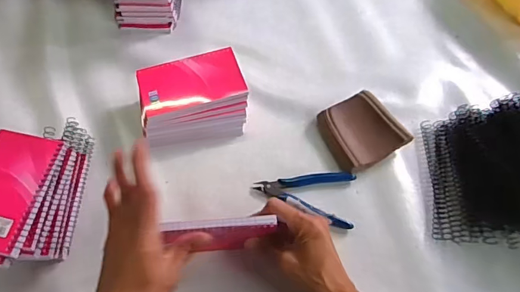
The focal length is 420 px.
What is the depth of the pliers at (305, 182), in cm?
50.1
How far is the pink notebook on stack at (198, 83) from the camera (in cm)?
53.4
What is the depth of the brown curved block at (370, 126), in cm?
52.0
